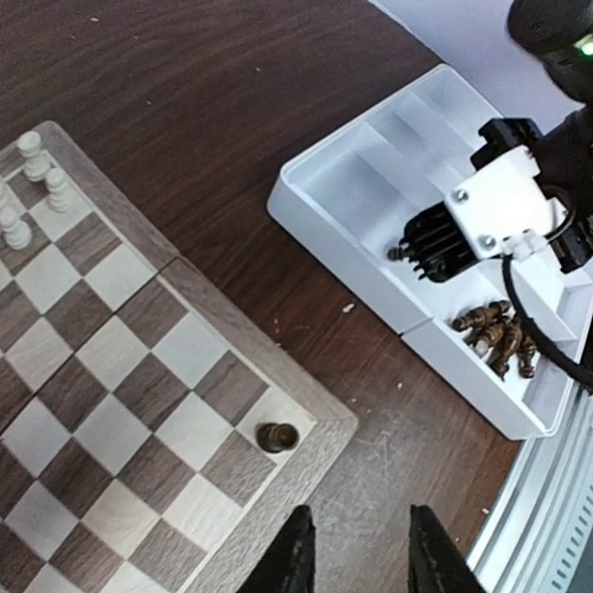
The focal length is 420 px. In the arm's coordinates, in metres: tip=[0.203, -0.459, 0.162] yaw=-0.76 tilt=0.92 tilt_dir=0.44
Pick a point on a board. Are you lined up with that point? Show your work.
Board: pixel (116, 388)
Where the gripper would land if it went straight down: (260, 498)
Error right in the picture ≈ -0.080 m
Error up in the picture ≈ 0.048 m
Picture right, in the arm's axes = (cos(yaw), sin(yaw)) = (cos(-0.76), sin(-0.76)) = (0.725, -0.689)
Picture up, in the arm's axes = (-sin(yaw), cos(yaw)) = (0.689, 0.725)
Move = error right × picture right + error up × picture up = -0.080 × (0.725, -0.689) + 0.048 × (0.689, 0.725) = (-0.025, 0.090) m
New position = tip + move = (0.203, -0.459) + (-0.025, 0.090) = (0.178, -0.369) m
Length of the move = √((-0.025)² + 0.090²) = 0.093 m
Lined up (within 0.02 m)? 0.093 ≥ 0.02, so no
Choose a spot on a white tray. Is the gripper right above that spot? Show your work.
White tray: pixel (346, 197)
Where the gripper would land if it went straight down: (260, 498)
Error right in the picture ≈ 0.050 m
Error up in the picture ≈ 0.216 m
Picture right, in the arm's axes = (cos(yaw), sin(yaw)) = (cos(-0.76), sin(-0.76)) = (0.725, -0.689)
Picture up, in the arm's axes = (-sin(yaw), cos(yaw)) = (0.689, 0.725)
Move = error right × picture right + error up × picture up = 0.050 × (0.725, -0.689) + 0.216 × (0.689, 0.725) = (0.185, 0.122) m
New position = tip + move = (0.203, -0.459) + (0.185, 0.122) = (0.388, -0.337) m
Length of the move = √(0.185² + 0.122²) = 0.222 m
Lined up (within 0.02 m)? 0.222 ≥ 0.02, so no
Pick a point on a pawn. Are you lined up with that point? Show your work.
Pawn: pixel (36, 161)
Where the gripper would land if it went straight down: (260, 498)
Error right in the picture ≈ -0.162 m
Error up in the picture ≈ 0.163 m
Picture right, in the arm's axes = (cos(yaw), sin(yaw)) = (cos(-0.76), sin(-0.76)) = (0.725, -0.689)
Picture up, in the arm's axes = (-sin(yaw), cos(yaw)) = (0.689, 0.725)
Move = error right × picture right + error up × picture up = -0.162 × (0.725, -0.689) + 0.163 × (0.689, 0.725) = (-0.005, 0.230) m
New position = tip + move = (0.203, -0.459) + (-0.005, 0.230) = (0.198, -0.229) m
Length of the move = √((-0.005)² + 0.230²) = 0.230 m
Lined up (within 0.02 m)? 0.230 ≥ 0.02, so no
